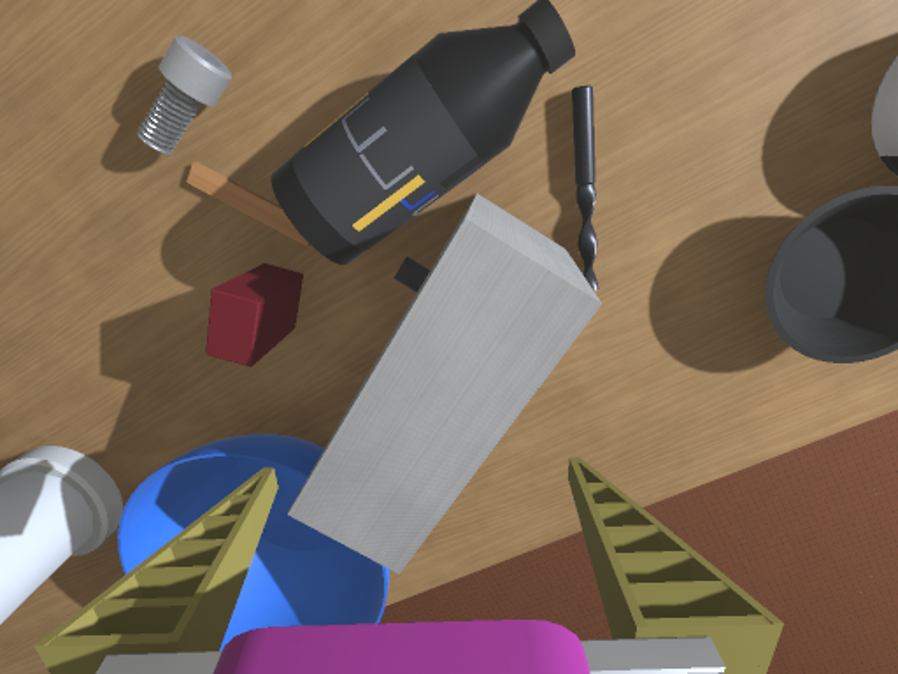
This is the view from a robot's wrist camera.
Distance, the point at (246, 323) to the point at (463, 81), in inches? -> 6.3 inches
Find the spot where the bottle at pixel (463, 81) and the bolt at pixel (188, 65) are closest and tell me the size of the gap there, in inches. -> 2.1 inches
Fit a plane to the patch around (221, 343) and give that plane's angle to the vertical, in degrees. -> 90°
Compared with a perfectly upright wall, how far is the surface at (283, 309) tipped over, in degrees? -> 0°
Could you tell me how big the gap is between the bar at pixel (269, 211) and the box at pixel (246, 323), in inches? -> 0.7 inches
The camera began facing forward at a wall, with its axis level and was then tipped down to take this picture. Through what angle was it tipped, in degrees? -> 69°
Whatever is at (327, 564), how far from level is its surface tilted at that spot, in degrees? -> 52°
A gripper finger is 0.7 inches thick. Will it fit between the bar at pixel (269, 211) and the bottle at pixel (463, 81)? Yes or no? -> No
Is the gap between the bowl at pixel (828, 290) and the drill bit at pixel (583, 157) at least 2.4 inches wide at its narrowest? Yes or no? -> Yes
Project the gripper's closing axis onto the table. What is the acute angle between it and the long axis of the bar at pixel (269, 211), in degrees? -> 30°
